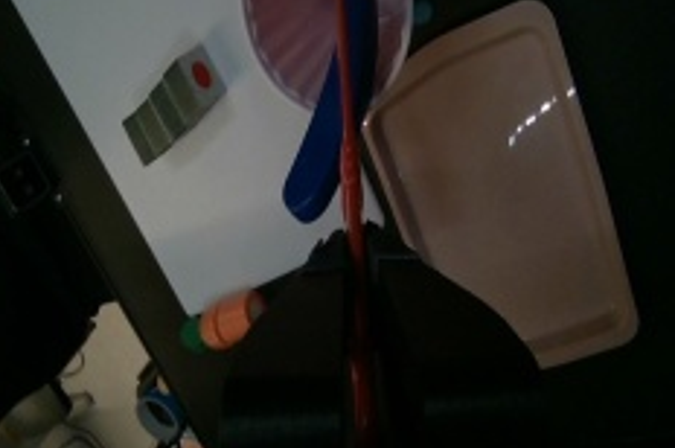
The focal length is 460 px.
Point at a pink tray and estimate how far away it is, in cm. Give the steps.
Location: (513, 176)
Opposite edges: (400, 226), (598, 165)
Apparent span = √((598 - 400)² + (226 - 165)²) = 207 px
Real span ≈ 15.0 cm
Distance = focal length × real span / apparent span = 460 × 15.0 / 207 = 33.3 cm
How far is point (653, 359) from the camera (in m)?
0.355
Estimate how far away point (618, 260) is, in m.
0.333
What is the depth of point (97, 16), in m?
0.428
